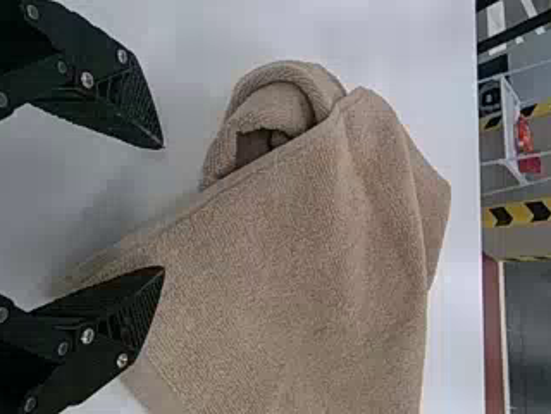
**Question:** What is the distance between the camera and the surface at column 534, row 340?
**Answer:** Approx. 3.07m

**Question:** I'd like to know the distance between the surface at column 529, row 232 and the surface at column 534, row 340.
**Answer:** Approx. 1.57m

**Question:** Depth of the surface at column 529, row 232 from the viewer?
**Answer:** Approx. 2.12m

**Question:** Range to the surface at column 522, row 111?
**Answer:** Approx. 2.15m

